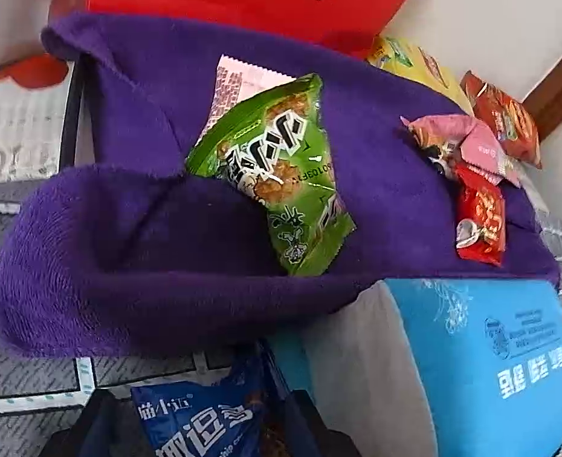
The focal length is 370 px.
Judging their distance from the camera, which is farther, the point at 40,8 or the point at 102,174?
the point at 40,8

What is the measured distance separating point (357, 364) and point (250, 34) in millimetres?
229

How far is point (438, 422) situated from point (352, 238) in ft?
0.380

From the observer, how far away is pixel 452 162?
0.265 metres

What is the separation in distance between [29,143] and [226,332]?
140mm

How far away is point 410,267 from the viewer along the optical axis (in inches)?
8.01

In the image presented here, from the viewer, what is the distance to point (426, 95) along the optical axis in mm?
326

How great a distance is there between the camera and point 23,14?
0.561ft

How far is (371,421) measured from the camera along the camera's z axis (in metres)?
0.108

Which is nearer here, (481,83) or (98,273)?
(98,273)

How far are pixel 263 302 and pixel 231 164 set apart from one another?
0.063 m

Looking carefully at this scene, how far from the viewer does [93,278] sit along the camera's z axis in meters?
0.090

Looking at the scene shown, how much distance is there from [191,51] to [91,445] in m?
0.233

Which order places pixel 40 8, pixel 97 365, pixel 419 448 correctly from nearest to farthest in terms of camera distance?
pixel 419 448, pixel 97 365, pixel 40 8

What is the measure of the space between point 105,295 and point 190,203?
75mm

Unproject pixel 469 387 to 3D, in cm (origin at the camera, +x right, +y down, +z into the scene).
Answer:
(6.2, 4.5, 9.9)

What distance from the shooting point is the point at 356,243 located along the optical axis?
0.633ft

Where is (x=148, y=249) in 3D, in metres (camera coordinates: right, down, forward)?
(-0.052, 0.008, 0.139)

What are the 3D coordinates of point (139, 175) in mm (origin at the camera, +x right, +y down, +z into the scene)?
(-55, -23, 141)

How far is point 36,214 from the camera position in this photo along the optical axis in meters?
0.095

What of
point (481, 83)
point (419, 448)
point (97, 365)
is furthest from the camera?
point (481, 83)

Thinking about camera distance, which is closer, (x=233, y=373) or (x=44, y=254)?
(x=44, y=254)

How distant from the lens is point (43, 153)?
154mm
